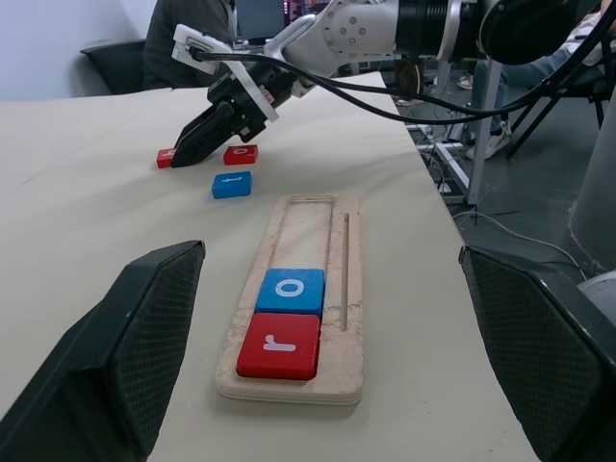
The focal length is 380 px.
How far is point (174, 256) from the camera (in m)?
0.082
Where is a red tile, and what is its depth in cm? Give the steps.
Pixel: (281, 342)
Opposite edges: (244, 344), (318, 348)
Size in the image = √((318 − 244)² + (348 − 344)²) = 74 px
True size ≈ 3.0 cm
Distance = focal length × true size ÷ size in the image = 380 × 3.0 ÷ 74 = 15.4 cm
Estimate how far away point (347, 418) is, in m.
0.134
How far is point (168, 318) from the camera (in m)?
0.075
